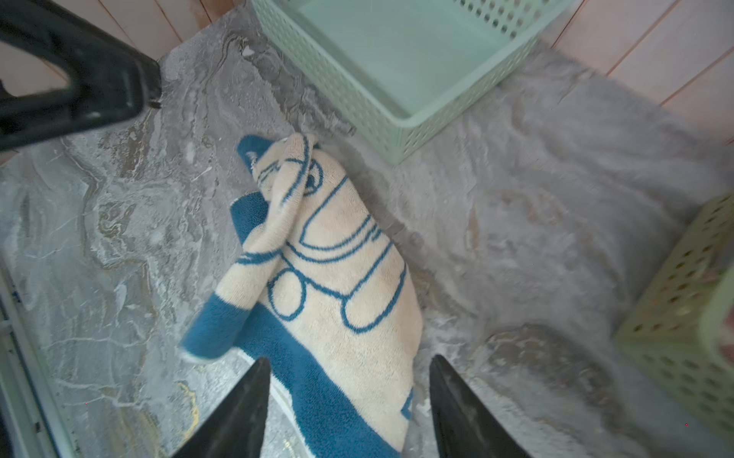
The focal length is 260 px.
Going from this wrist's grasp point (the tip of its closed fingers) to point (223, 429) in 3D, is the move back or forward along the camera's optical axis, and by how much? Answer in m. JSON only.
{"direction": "back", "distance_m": 0.034}

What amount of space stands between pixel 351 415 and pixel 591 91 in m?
0.450

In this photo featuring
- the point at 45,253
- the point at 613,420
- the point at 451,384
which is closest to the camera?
the point at 451,384

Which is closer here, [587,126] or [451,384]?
[451,384]

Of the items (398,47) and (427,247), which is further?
(398,47)

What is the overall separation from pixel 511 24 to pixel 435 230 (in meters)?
0.279

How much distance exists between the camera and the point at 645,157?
29.5 centimetres

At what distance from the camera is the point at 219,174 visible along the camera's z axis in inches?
12.93

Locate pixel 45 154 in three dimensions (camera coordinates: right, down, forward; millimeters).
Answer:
(-428, -93, 360)

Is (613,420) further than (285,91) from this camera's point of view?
No

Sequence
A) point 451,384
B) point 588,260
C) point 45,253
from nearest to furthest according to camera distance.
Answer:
point 451,384
point 588,260
point 45,253

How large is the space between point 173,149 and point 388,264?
321 mm

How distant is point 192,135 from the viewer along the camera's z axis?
352mm

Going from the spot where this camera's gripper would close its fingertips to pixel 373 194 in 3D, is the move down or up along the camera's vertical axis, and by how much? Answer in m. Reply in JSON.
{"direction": "up", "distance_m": 0.083}

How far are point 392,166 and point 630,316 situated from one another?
26.7cm

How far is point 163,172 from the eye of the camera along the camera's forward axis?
0.336 metres

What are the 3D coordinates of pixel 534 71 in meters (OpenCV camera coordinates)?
(0.249, -0.193, 0.347)

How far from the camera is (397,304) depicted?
0.718ft

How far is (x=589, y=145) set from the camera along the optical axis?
1.003ft

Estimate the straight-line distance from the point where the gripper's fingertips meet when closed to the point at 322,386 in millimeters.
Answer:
141

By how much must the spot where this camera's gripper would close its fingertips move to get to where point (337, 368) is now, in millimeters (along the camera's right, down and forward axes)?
(-9, 60, 115)

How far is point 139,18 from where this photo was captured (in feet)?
1.371

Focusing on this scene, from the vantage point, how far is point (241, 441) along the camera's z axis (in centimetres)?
6.4

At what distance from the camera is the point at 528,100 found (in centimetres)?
33.3

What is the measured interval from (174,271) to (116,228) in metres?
0.101

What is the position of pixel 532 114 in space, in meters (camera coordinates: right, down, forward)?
(0.232, -0.131, 0.326)

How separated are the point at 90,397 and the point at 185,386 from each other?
3.83 inches
